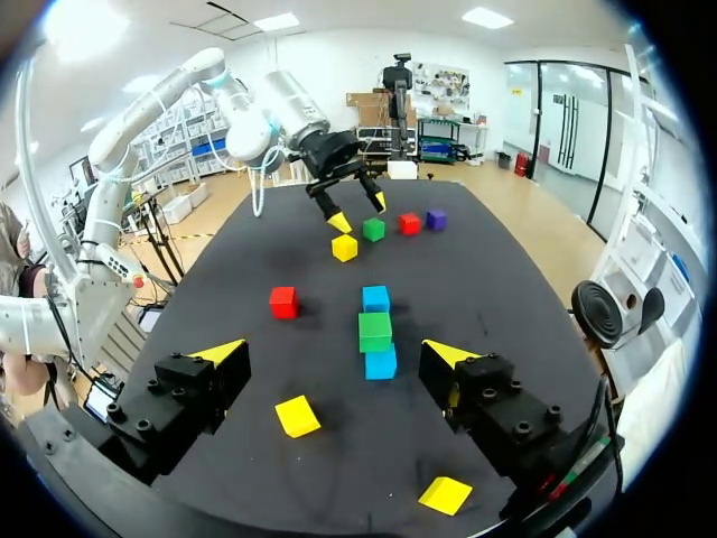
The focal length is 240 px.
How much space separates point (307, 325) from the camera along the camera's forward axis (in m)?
0.294

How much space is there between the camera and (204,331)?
0.286 meters

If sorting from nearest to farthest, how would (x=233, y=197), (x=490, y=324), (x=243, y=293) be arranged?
(x=490, y=324) < (x=243, y=293) < (x=233, y=197)

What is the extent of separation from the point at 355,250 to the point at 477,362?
33.5cm

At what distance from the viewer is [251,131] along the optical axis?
351mm

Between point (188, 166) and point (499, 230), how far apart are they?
4537mm

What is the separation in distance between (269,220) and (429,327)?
0.419 metres

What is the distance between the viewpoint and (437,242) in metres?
0.421

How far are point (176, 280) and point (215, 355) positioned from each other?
1.879 meters

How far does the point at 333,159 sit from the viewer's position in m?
0.371

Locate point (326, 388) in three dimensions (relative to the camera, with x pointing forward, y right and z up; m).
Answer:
(0.224, -0.017, -0.135)

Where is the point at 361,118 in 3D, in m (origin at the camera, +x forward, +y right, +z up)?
(3.530, 0.319, 2.439)

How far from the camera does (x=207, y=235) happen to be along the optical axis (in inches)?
83.23

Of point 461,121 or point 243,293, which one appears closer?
point 243,293

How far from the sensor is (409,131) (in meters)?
3.368

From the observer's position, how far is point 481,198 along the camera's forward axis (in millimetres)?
2427

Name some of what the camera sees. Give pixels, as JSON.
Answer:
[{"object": "white wall", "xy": [335, 50]}]

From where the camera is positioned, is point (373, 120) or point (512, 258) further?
point (373, 120)
